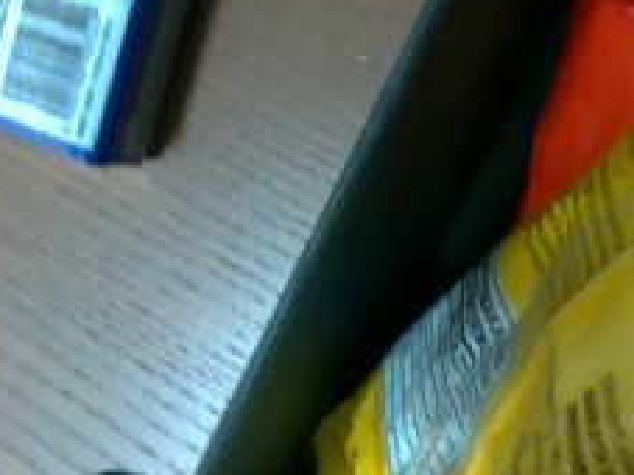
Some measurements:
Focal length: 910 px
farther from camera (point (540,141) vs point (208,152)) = point (208,152)
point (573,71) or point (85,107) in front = point (573,71)
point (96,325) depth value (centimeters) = 23.4
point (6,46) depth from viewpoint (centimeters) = 20.9
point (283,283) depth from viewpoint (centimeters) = 21.2
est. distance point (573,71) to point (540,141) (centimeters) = 1.3
